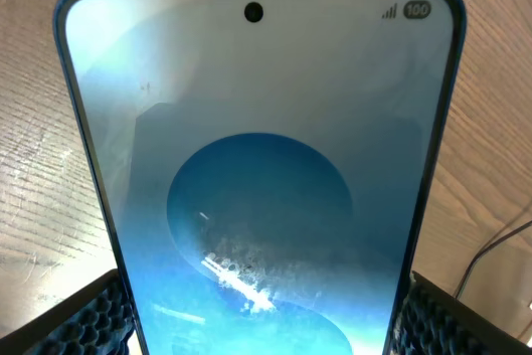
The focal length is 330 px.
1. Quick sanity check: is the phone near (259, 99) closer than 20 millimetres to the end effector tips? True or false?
false
